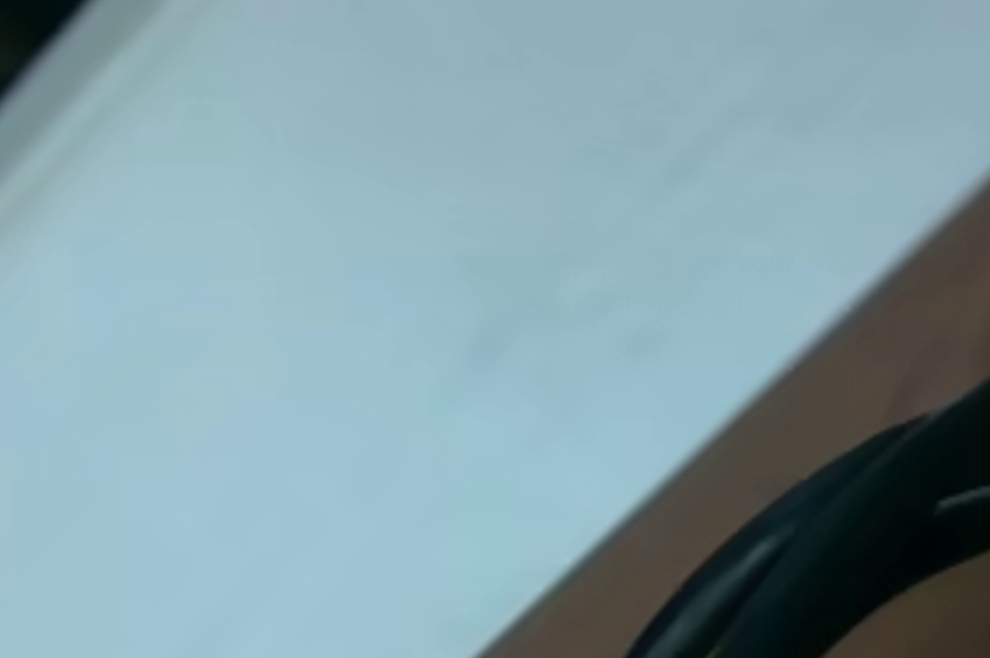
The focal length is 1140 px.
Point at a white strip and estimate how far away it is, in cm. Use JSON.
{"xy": [512, 106], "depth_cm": 52.4}
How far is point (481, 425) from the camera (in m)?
0.607
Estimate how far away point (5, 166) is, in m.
0.487
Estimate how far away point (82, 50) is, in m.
0.480
